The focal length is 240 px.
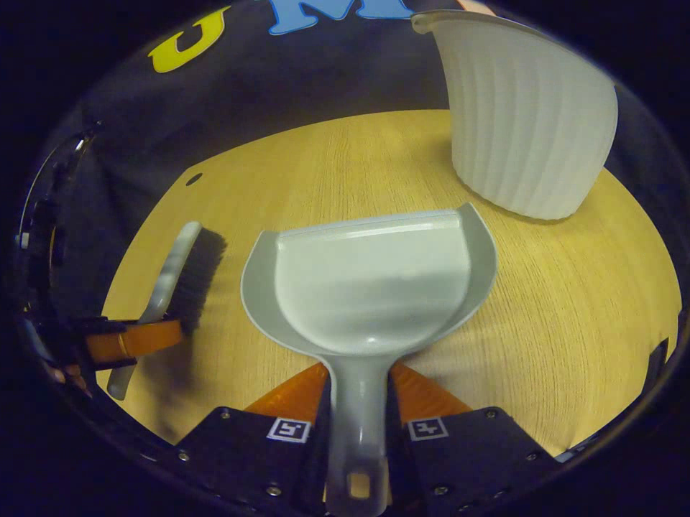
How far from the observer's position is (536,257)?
16.7 centimetres

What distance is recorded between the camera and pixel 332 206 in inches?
10.38

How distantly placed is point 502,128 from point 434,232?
0.430ft

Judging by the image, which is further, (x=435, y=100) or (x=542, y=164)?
(x=435, y=100)

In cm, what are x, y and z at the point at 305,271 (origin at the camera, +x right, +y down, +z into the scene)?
(-3.5, 1.3, 19.9)

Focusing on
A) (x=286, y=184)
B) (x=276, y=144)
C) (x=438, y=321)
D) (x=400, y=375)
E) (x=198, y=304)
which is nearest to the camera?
(x=400, y=375)

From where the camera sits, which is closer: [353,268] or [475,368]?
[475,368]

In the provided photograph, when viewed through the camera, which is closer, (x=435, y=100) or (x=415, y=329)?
(x=415, y=329)

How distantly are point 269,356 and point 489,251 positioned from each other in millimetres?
201

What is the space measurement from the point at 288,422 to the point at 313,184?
300 millimetres

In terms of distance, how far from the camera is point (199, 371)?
0.576 ft

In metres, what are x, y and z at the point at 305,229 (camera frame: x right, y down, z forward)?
(-0.038, -0.032, 0.217)

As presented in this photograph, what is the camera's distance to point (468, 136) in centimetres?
17.7

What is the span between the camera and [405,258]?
0.185 meters

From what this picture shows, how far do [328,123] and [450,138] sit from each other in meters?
0.290

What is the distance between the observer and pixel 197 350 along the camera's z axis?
19.0 cm

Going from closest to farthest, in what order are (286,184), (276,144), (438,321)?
1. (438,321)
2. (286,184)
3. (276,144)

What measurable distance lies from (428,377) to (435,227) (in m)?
0.140

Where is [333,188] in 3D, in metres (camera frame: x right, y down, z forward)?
(-0.016, -0.103, 0.285)

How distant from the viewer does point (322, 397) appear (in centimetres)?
9.2

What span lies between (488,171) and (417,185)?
0.295 ft

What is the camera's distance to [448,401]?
0.259 ft

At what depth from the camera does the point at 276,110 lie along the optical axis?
0.446 meters
